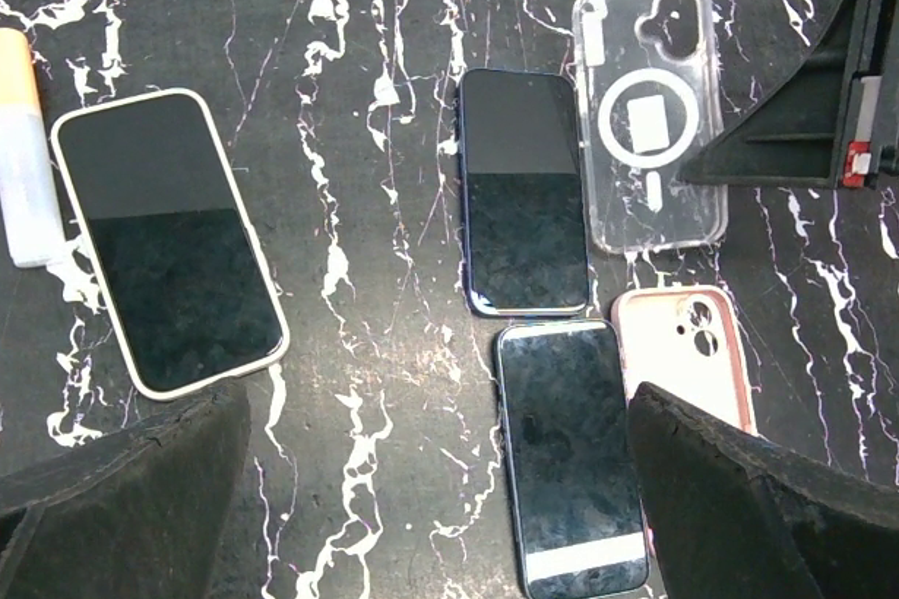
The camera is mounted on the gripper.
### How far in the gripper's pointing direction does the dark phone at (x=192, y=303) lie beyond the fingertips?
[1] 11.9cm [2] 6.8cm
[1] 11.9cm

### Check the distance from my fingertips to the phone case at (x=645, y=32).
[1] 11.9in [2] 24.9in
[1] 11.9in

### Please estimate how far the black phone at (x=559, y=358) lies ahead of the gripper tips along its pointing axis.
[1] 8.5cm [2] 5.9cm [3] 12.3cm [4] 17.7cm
[3] 12.3cm

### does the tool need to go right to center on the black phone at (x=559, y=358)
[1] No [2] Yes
[2] Yes

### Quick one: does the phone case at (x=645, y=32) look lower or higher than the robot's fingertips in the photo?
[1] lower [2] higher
[2] higher

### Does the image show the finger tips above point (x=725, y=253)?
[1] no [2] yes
[1] no

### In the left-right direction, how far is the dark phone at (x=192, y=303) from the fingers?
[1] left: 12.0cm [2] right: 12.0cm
[1] left: 12.0cm

